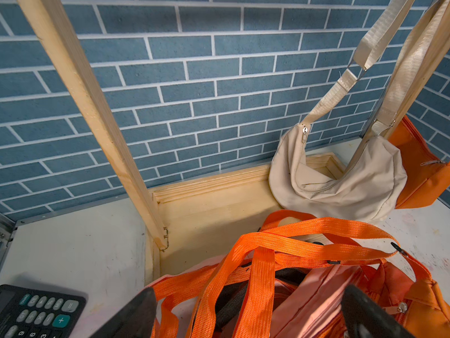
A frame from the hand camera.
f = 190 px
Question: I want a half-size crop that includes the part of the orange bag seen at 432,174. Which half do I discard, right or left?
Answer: left

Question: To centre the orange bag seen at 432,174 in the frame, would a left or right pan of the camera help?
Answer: right

